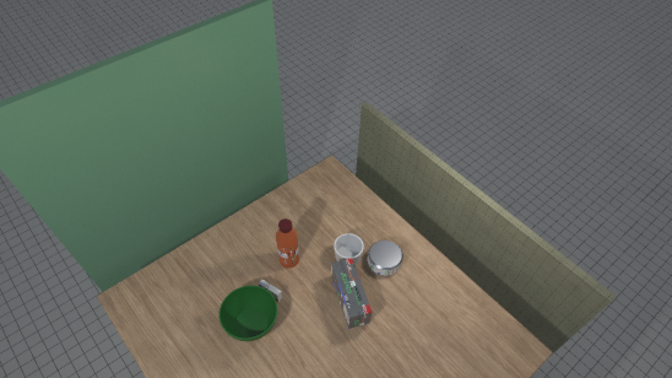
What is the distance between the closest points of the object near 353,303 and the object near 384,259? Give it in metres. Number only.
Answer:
0.046
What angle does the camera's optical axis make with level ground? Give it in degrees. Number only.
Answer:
51
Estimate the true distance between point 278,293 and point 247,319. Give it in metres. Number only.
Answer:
0.091
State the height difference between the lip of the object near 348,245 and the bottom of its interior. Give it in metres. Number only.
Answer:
0.041
